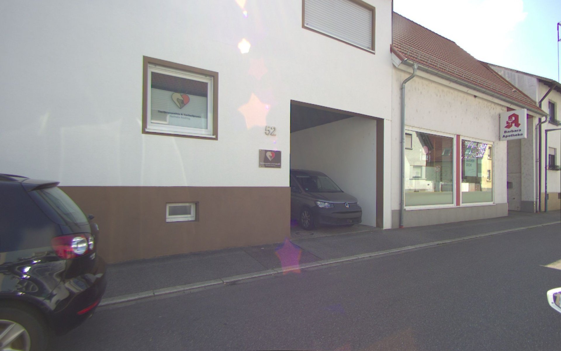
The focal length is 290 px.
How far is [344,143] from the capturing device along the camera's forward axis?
10524 millimetres

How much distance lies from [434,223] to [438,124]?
3612 mm

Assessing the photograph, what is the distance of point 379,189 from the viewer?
30.1ft

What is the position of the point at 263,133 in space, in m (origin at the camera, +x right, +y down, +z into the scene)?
(-0.45, -1.00, 6.76)

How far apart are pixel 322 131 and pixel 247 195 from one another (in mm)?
6054

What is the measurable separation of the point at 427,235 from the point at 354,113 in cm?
405

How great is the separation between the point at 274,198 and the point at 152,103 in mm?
3234

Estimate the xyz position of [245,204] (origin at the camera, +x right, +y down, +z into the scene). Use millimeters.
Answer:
(-828, 584, 6477)

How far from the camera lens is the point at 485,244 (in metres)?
7.14

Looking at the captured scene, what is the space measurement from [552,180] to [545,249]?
1565 cm

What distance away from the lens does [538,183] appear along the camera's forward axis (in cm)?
1644

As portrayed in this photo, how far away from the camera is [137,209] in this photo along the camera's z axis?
528cm

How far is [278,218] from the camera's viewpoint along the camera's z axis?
6.93 meters

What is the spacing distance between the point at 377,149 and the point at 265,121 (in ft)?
14.1

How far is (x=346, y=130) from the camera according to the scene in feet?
34.3

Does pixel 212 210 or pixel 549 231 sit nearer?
pixel 212 210

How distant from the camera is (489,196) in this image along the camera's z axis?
1317cm

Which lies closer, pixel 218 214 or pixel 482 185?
pixel 218 214

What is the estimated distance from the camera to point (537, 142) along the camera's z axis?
1653 centimetres

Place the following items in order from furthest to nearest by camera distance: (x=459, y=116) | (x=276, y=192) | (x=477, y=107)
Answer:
(x=477, y=107) → (x=459, y=116) → (x=276, y=192)

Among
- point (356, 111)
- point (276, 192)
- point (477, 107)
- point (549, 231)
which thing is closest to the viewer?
point (276, 192)

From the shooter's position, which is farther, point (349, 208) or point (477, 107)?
point (477, 107)

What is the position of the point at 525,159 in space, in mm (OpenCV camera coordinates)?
(13491, -948, 15984)
